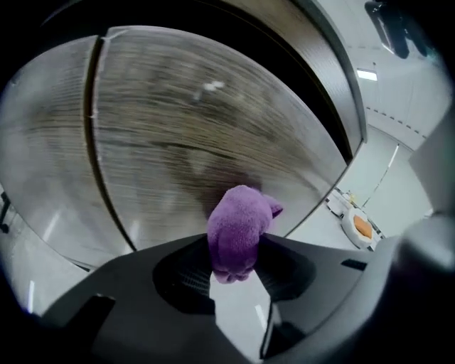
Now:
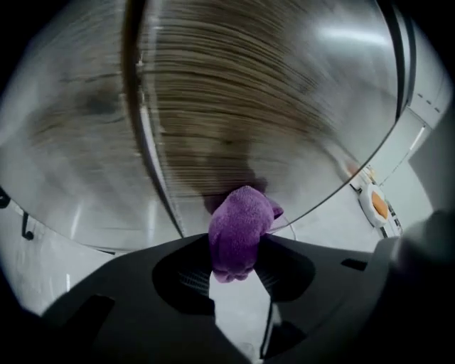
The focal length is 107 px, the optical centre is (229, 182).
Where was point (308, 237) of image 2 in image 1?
hidden
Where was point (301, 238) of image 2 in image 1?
hidden
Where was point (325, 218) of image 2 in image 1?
hidden
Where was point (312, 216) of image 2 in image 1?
hidden
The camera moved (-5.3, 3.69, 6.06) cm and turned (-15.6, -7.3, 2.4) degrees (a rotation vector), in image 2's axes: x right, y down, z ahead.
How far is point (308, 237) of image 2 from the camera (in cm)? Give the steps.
Same point in image 1: hidden, so can't triangulate
Estimated depth ≈ 61.5 cm
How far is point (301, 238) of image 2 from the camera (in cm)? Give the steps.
Same point in image 1: hidden, so can't triangulate
Estimated depth ≈ 60.4 cm
